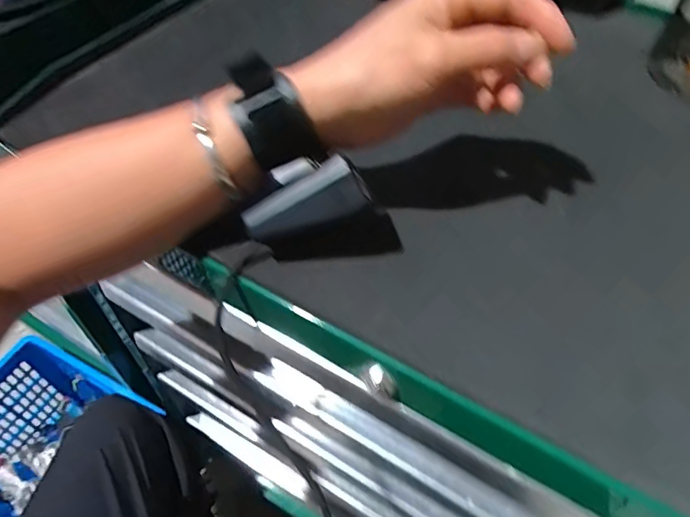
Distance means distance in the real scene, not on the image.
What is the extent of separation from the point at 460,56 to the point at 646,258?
0.628 ft

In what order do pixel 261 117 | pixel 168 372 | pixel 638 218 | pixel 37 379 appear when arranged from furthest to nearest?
pixel 37 379 > pixel 168 372 > pixel 638 218 > pixel 261 117

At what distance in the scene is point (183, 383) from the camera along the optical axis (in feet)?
2.212

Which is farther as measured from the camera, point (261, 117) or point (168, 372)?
point (168, 372)

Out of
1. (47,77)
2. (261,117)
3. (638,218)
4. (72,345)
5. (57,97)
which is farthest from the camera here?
(72,345)

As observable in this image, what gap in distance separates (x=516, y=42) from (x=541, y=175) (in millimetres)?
128

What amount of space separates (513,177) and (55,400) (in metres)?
1.178

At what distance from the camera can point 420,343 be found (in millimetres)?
303

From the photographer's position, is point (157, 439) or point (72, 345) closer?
point (157, 439)

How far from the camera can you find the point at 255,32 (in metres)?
0.503

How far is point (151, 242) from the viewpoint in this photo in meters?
0.290

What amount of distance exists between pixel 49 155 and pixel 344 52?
0.172 m

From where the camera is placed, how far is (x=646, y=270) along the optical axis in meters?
0.332

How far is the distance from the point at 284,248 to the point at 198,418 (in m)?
0.609

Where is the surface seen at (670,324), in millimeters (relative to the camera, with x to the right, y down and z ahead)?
(193, 39, 305)

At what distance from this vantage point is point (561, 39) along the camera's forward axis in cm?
26.9

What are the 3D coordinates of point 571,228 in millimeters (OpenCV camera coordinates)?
(150, -20, 341)

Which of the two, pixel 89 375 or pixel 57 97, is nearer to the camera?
pixel 57 97

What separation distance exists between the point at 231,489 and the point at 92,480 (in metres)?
0.410

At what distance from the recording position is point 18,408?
3.573 feet

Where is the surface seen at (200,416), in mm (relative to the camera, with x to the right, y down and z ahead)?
(-229, 251, 814)

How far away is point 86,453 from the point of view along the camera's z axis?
66.0 cm

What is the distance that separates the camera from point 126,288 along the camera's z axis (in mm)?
479
